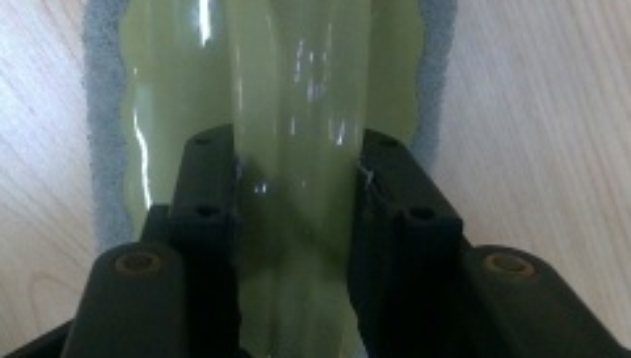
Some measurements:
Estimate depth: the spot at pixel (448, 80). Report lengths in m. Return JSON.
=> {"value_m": 0.175}
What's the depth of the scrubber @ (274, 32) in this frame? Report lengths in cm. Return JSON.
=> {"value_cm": 8.0}
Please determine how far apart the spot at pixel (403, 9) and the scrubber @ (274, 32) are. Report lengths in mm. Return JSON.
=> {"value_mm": 27}
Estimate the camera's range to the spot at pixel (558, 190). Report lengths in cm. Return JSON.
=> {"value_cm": 19.7}
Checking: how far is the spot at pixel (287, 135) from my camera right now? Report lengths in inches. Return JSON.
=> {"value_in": 3.4}
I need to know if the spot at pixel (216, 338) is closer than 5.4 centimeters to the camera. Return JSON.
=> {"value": false}
